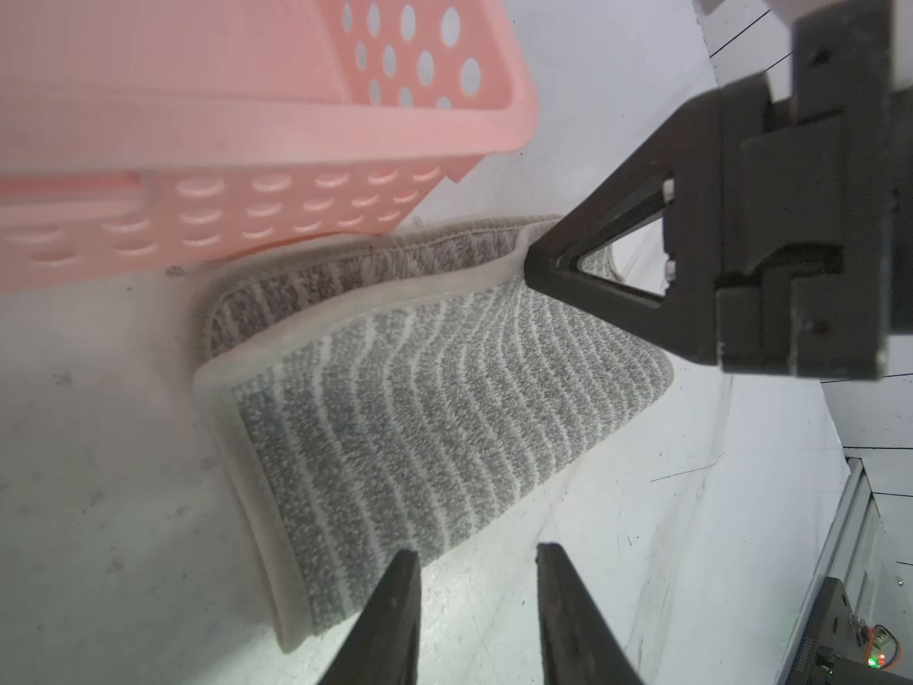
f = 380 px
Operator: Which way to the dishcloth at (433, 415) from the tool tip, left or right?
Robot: Left, that's it.
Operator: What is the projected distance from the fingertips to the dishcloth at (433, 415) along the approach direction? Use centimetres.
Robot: Approximately 5.7 centimetres.
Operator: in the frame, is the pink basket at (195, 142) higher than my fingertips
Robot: Yes.
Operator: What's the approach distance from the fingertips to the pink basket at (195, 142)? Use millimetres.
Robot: Roughly 6 millimetres ahead of the tips.
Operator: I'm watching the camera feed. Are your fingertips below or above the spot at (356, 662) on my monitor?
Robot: The fingertips appear above the spot at (356, 662) in the photo.
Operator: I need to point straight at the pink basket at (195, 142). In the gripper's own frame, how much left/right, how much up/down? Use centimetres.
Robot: Go 4.3 centimetres left and 8.7 centimetres up.
